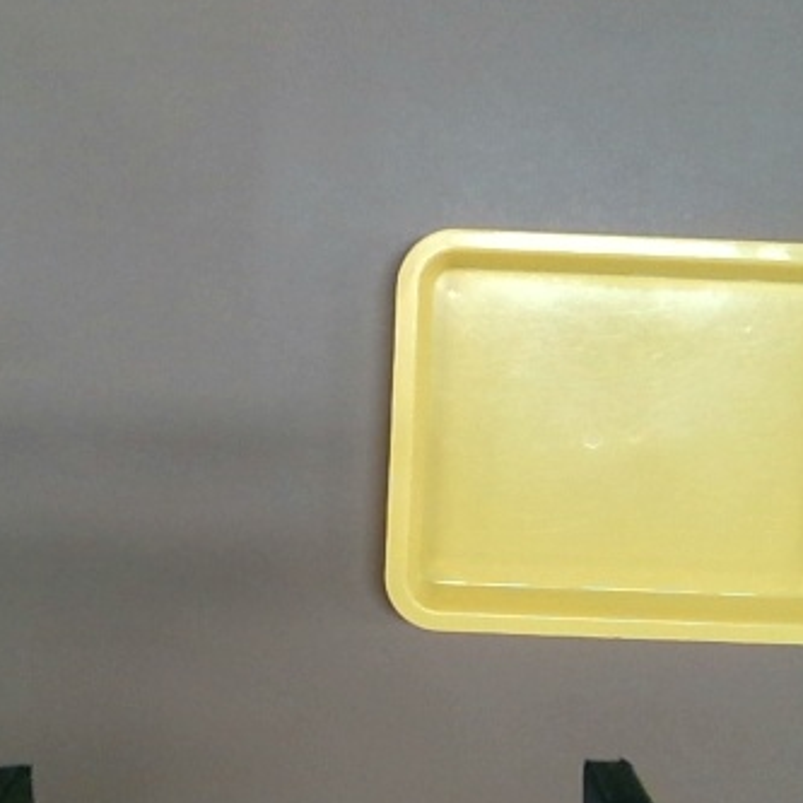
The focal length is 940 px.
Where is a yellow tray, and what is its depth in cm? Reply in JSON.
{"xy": [647, 430], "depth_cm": 63.3}
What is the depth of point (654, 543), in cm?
64.5
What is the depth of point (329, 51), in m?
0.598
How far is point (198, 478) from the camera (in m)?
0.642
